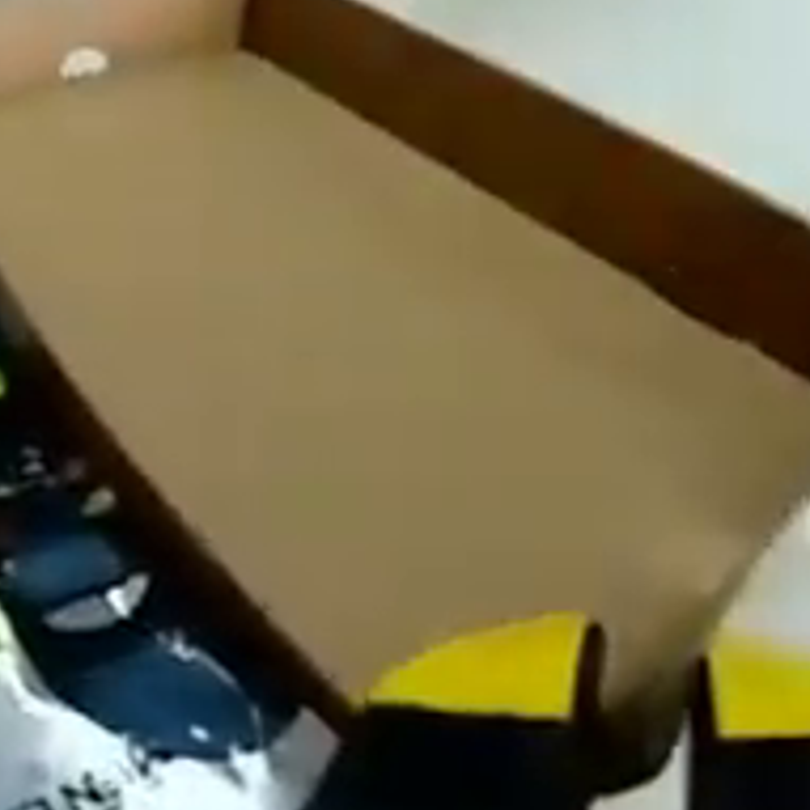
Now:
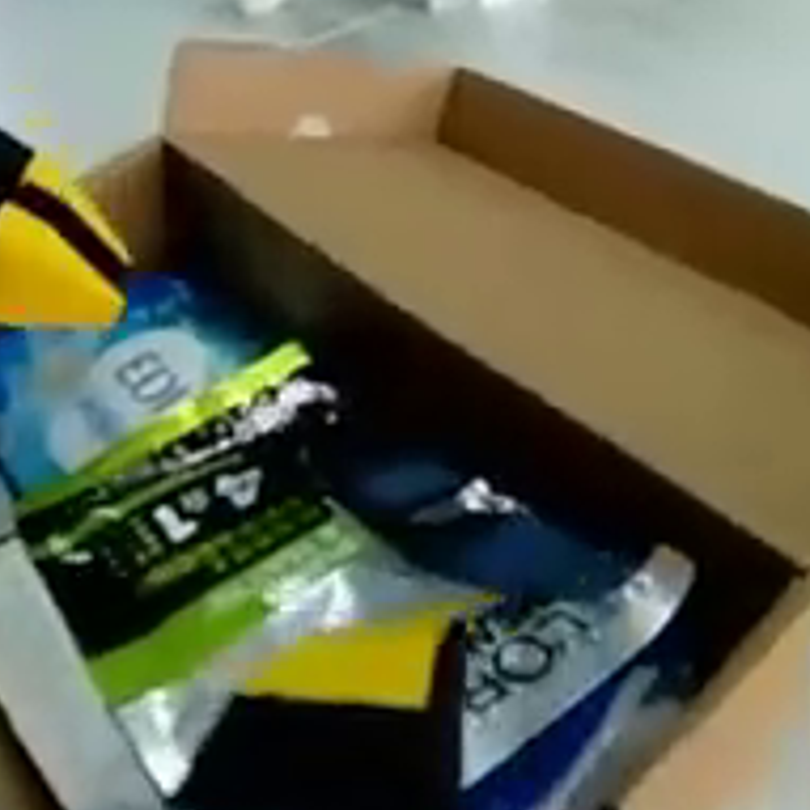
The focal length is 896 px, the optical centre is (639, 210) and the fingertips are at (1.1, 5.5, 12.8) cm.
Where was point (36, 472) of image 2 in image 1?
out of view
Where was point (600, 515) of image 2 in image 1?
[255, 648]
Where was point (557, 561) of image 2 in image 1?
[193, 704]
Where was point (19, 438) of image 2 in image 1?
out of view
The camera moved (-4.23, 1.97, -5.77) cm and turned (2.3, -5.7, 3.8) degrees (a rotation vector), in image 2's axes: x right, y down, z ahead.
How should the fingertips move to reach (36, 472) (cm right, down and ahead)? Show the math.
In image 1: out of view, so can't triangulate
Depth ≈ 23.5 cm
Right of the camera ≈ -19.7 cm
Down from the camera ≈ 8.6 cm
From the fingertips = (right, down, depth) - fingertips = (-19.7, 8.6, 23.5) - (1.1, 5.5, 12.8) = (-20.8, 3.1, 10.7) cm
Between the fingers? no
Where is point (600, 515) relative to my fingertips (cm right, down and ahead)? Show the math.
In image 1: (255, 648)
Lens distortion: too large to triangulate
Depth ≈ 19.7 cm
Right of the camera ≈ -0.9 cm
Down from the camera ≈ 7.0 cm
From the fingertips = (right, down, depth) - fingertips = (-0.9, 7.0, 19.7) - (1.1, 5.5, 12.8) = (-2.0, 1.5, 6.9) cm
Between the fingers? no
